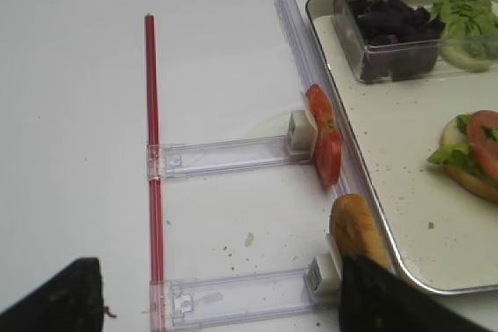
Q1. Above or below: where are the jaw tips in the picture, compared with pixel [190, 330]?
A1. Above.

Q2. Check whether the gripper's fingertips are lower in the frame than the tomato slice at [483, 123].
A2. Yes.

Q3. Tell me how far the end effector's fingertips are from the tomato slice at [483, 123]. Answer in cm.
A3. Around 35.5 cm.

